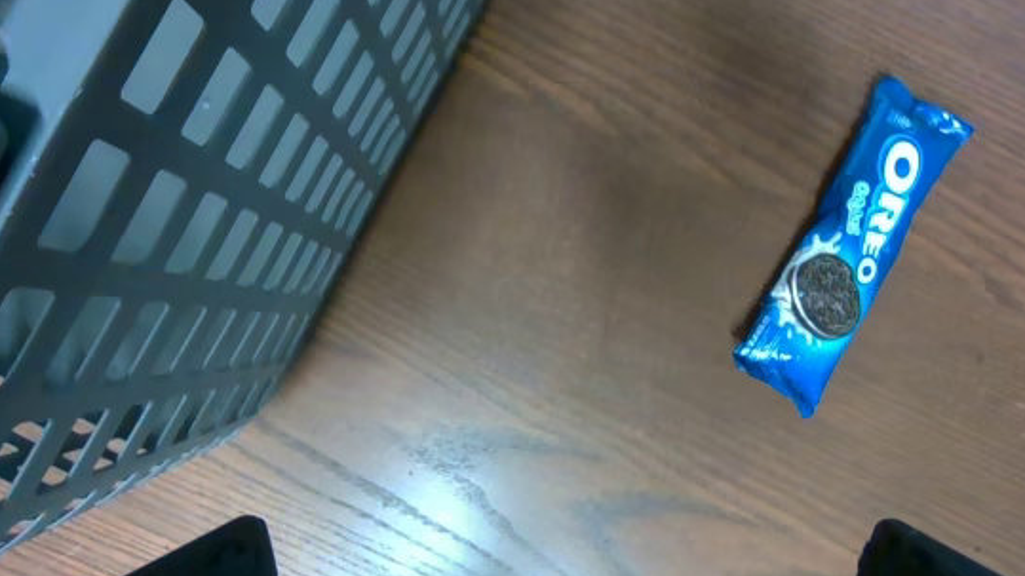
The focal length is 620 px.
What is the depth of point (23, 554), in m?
0.349
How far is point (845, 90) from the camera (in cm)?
38.0
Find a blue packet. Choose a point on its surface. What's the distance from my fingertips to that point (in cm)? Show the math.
Where the fingertips would meet: pixel (556, 554), depth ≈ 9.5 cm
Blue packet: pixel (911, 135), depth ≈ 35.4 cm
Forward = object depth - fingertip depth = 35.4 - 9.5 = 25.9 cm
Right of the fingertips ≈ 20.3 cm
Down from the fingertips ≈ -15.0 cm
Total distance = √(forward² + right² + down²) = √(25.9² + 20.3² + (-15.0)²) = 36.2 cm
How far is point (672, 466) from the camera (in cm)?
36.6
